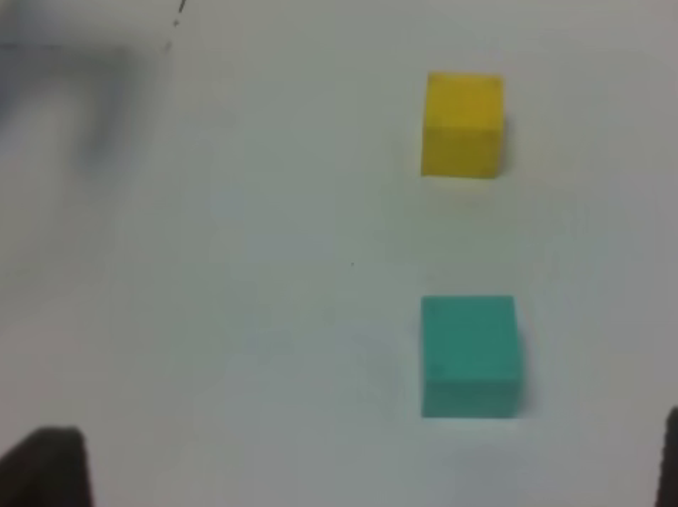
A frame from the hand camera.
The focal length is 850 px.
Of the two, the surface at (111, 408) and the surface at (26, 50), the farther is the surface at (26, 50).
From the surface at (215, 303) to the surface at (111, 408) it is 70 millimeters.
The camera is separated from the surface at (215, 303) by 422 millimeters.
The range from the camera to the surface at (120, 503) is 362 millimeters.
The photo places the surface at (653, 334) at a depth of 401 millimeters.
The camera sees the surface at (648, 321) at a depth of 406 millimeters.
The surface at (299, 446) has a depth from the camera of 374 millimeters.
